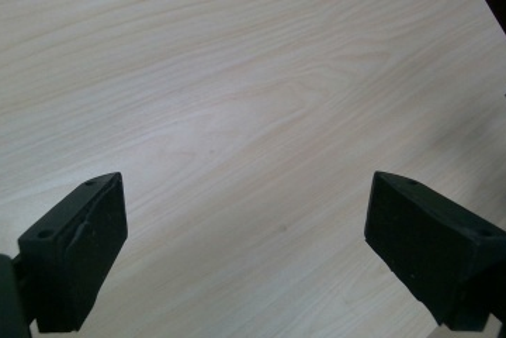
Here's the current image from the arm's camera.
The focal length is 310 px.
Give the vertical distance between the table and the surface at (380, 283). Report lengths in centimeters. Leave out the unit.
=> 0.0
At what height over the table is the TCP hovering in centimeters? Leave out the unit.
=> 12.2
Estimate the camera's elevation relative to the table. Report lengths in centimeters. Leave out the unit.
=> 22.9
